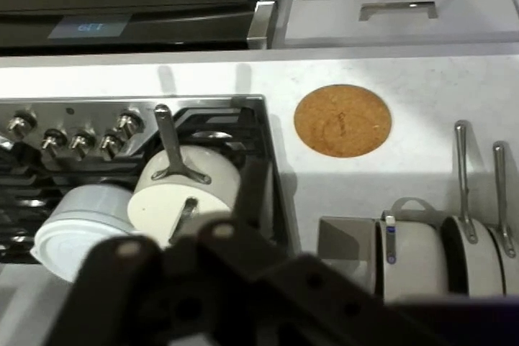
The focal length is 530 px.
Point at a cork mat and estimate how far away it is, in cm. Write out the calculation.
Location: (342, 120)
Opposite edges: (294, 121), (391, 121)
Size in the image = 391 - 294 = 97 px
True size ≈ 18.2 cm
Distance = focal length * true size / size in the image = 530 * 18.2 / 97 = 99.4 cm
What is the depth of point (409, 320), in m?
0.080
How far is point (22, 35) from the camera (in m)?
1.066
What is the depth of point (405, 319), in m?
0.080
